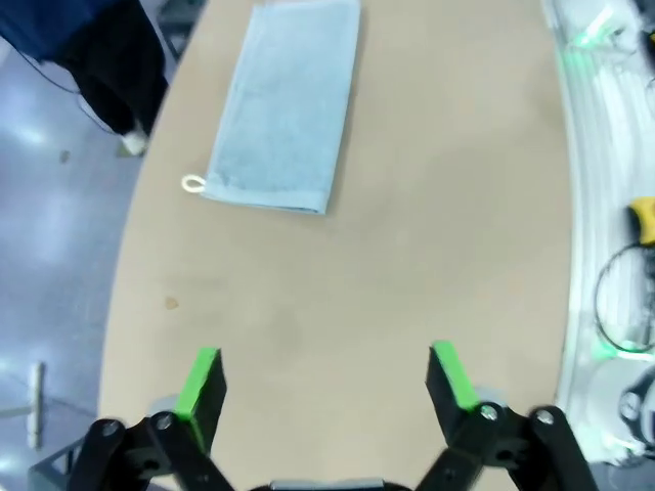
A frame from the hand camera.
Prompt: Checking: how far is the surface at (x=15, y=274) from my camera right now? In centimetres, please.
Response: Its depth is about 152.9 centimetres.

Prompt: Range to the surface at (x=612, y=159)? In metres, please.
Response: 0.546 metres, roughly.

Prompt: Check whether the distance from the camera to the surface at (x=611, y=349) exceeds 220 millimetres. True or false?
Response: true

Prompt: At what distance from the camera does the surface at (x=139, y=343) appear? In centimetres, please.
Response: Depth: 44.5 centimetres.

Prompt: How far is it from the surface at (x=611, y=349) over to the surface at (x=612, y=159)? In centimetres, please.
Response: About 35.6 centimetres, straight-line.

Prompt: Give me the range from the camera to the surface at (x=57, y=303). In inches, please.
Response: I'd say 57.4 inches.

